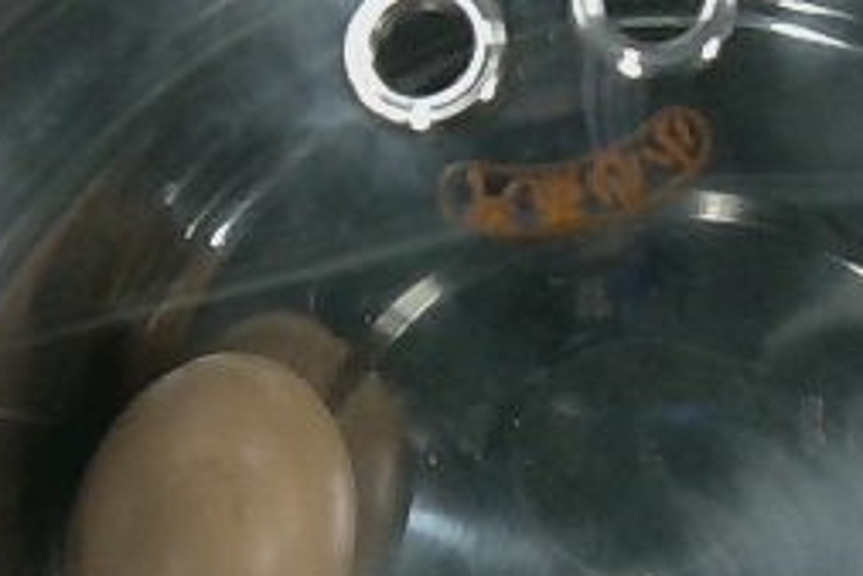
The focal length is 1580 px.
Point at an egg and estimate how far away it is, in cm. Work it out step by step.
Location: (216, 499)
Edge pixels: (74, 526), (352, 557)
Span in the image = √((352 − 74)² + (557 − 526)²) = 280 px
Physical span ≈ 4.1 cm
Distance = focal length × physical span ÷ span in the image = 1580 × 4.1 ÷ 280 = 23.1 cm
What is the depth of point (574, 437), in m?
0.27
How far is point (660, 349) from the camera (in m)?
0.27
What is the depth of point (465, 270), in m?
0.26
